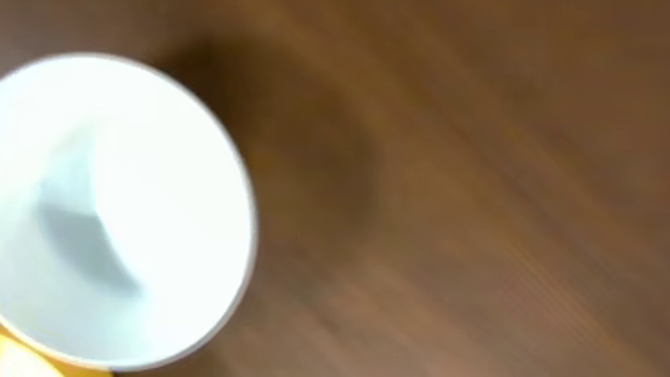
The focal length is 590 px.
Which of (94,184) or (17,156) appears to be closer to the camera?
(17,156)

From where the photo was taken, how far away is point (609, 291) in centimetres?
25.4

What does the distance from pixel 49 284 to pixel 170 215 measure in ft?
0.192

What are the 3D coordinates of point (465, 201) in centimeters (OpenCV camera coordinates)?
(5.2, 0.6, 24.8)

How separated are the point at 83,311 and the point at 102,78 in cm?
9.8

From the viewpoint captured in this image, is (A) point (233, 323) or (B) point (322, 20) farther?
(A) point (233, 323)

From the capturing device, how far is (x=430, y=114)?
0.242 m

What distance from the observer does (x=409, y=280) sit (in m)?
0.255

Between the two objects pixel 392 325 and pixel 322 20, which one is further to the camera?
pixel 392 325

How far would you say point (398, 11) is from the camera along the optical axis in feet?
0.772

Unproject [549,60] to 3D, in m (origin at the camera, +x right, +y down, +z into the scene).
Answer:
(0.081, -0.049, 0.237)

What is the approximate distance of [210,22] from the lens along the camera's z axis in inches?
9.34

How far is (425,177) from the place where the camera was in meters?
0.247

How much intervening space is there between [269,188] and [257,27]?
0.066 metres

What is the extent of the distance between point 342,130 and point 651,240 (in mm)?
132

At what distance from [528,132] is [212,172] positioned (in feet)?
0.422

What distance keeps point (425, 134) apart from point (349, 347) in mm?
99

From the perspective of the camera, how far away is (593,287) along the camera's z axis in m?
0.254

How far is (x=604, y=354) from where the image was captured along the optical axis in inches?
10.19

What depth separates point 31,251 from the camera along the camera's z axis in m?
0.236

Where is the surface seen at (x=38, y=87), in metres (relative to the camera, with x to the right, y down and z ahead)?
(-0.108, -0.037, 0.205)
